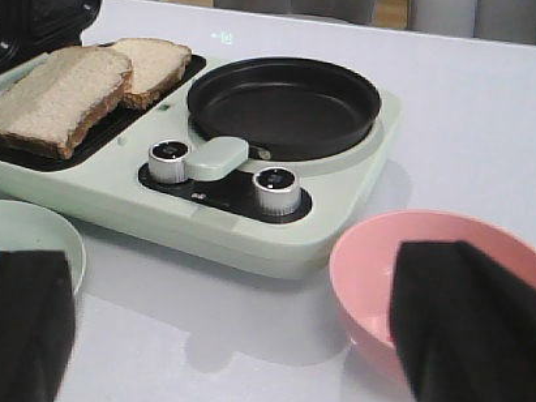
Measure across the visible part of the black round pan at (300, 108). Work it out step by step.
Physical size: about 15.5 cm
Opposite edges: (189, 109), (378, 109)
Apparent size = 378 - 189 = 189 px
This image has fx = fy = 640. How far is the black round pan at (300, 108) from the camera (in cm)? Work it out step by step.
Distance from the camera = focal length * physical size / apparent size = 640 * 15.5 / 189 = 52.5 cm
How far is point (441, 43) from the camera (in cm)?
84.7
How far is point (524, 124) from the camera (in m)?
0.652
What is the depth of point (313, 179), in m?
0.466
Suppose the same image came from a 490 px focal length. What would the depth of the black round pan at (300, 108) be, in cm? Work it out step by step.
Distance from the camera = focal length * physical size / apparent size = 490 * 15.5 / 189 = 40.2 cm
